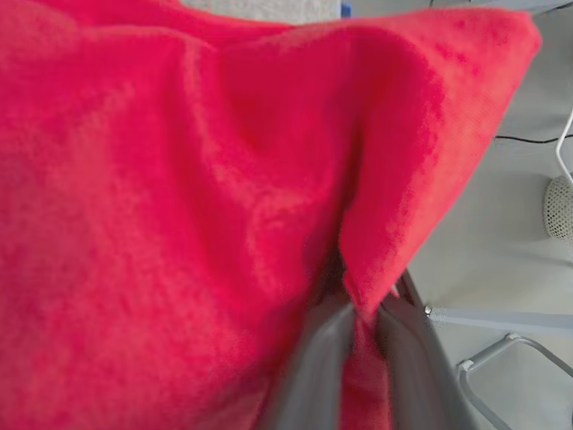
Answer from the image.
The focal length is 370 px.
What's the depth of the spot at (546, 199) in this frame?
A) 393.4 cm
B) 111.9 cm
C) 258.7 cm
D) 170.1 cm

B)

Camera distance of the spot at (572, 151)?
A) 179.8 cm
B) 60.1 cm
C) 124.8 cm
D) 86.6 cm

C)

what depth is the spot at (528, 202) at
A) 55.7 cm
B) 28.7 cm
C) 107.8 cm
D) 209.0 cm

C)

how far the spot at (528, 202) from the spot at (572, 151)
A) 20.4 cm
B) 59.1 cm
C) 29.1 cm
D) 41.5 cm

D)

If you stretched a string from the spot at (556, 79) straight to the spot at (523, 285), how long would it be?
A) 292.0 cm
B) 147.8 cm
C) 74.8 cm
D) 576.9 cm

C)

